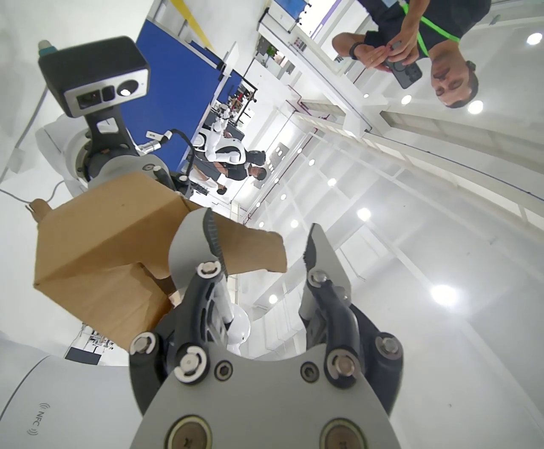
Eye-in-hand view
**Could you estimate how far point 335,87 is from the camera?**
Looks like 568.3 centimetres.

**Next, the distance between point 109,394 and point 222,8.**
Approximately 412.9 centimetres.

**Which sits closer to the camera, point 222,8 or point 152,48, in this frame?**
Should be point 152,48.

